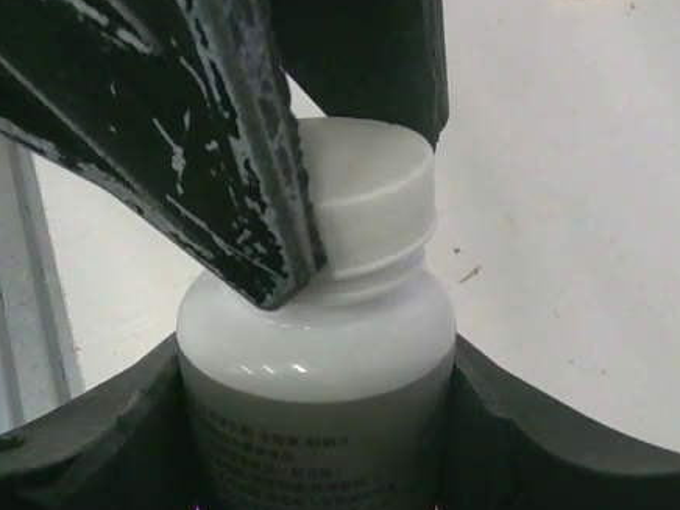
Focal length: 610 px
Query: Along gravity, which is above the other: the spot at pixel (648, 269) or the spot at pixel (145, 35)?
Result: spot at pixel (145, 35)
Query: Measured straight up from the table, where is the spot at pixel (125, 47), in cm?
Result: 28.4
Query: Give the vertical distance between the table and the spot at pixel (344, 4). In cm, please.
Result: 25.8
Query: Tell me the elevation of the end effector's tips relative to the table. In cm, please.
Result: 18.9
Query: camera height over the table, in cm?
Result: 33.4
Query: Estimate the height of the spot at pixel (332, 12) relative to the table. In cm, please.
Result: 25.7
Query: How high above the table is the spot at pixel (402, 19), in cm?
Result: 25.9
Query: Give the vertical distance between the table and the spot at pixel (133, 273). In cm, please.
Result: 0.0
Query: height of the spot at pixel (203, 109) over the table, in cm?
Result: 28.0
